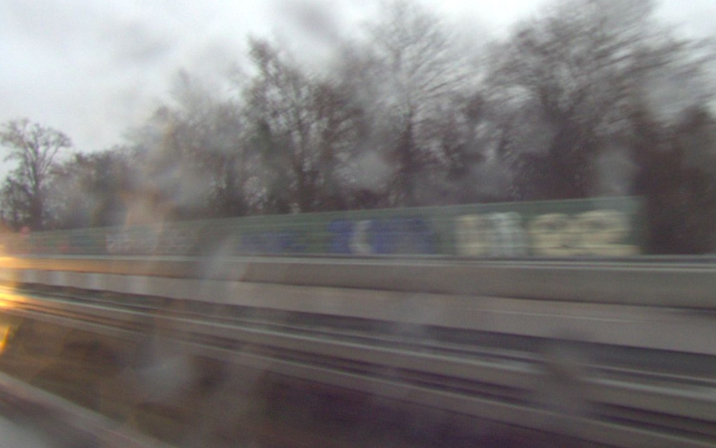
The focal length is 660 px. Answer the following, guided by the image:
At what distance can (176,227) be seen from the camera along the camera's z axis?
43124 millimetres

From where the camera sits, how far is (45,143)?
3042 inches

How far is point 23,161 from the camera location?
255 feet

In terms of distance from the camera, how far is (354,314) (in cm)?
1173

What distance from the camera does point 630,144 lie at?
22.6m

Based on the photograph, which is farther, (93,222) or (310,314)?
(93,222)

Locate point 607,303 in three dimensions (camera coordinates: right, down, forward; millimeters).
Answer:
(1225, 381, 3089)

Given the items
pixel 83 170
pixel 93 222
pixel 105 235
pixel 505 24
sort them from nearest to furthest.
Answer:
pixel 505 24, pixel 105 235, pixel 93 222, pixel 83 170

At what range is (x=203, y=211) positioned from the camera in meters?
44.3

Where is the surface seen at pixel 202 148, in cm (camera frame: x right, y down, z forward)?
(-958, -461, 4300)

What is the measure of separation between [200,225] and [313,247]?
11373mm

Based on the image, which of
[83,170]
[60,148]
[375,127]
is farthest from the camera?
[60,148]

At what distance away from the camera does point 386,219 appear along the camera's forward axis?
27679mm

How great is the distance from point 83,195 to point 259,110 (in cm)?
2366

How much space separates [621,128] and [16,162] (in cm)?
7214

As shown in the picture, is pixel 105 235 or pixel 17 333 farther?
pixel 105 235

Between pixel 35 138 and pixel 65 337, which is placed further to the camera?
pixel 35 138

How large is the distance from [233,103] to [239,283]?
40.3 meters

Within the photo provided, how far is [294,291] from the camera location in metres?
5.24

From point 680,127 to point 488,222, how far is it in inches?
304

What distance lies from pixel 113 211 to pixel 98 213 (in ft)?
4.17

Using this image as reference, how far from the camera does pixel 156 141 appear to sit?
161 ft

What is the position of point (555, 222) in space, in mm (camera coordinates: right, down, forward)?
(6651, -38, 21429)
